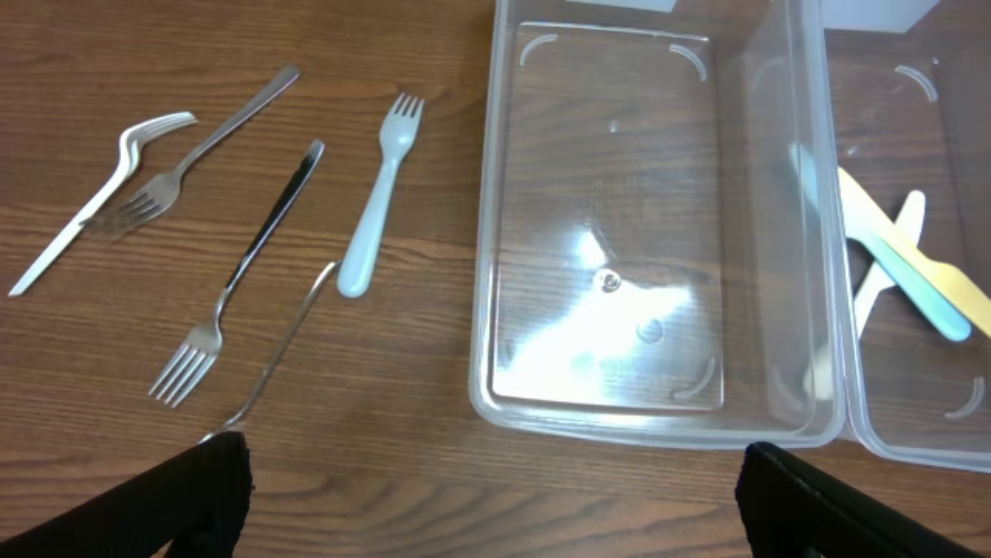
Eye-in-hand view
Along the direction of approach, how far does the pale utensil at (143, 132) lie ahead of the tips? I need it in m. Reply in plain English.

The gripper's remaining advance to be level with the pale utensil at (143, 132) is 0.299 m.

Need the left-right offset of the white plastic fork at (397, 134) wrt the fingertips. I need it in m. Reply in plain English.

I need to move sideways to line up with the white plastic fork at (397, 134), and the move is 0.074 m to the left.

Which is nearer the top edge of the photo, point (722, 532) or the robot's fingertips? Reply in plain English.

The robot's fingertips are closer to the top edge than point (722, 532).

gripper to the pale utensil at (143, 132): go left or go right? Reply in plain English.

In this image, the pale utensil at (143, 132) sits on the gripper's left.

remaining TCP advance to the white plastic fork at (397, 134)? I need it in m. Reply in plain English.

The approach depth from the fingertips to the white plastic fork at (397, 134) is about 0.307 m.

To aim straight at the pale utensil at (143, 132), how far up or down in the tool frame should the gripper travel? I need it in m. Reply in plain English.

In the wrist camera image, the vertical offset of the pale utensil at (143, 132) from the gripper's pointing line is 0.010 m up.

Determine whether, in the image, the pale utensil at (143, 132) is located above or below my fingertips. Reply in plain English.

In the image, the pale utensil at (143, 132) is above the fingertips.

